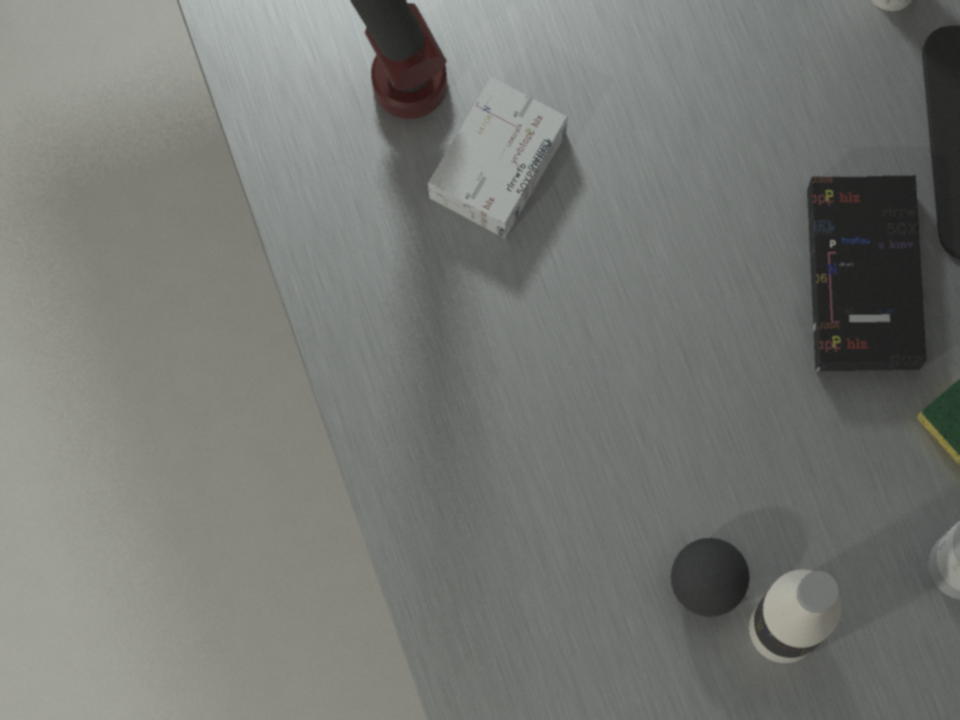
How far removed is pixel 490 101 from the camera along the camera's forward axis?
208.2cm

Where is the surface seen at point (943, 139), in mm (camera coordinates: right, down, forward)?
(415, -197, 2106)

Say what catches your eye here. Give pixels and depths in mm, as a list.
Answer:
- ball (710, 577): 1960 mm

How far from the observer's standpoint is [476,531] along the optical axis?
2038 mm

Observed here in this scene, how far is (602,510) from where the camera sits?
80.36 inches

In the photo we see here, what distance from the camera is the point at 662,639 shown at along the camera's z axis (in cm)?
201.4

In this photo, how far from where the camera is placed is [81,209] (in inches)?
113.37

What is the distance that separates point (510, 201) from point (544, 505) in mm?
267

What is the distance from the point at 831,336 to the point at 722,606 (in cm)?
25.7

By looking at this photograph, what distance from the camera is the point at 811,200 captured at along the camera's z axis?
207.6 centimetres

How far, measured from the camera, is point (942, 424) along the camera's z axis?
6.650ft

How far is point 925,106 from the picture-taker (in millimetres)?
2124

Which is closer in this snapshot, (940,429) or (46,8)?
(940,429)

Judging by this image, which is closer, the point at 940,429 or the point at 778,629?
the point at 778,629

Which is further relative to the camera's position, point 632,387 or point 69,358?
point 69,358

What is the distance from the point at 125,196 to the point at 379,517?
3.183ft

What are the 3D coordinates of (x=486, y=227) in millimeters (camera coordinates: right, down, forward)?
(6, -118, 2098)

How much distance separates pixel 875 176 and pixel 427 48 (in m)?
0.410
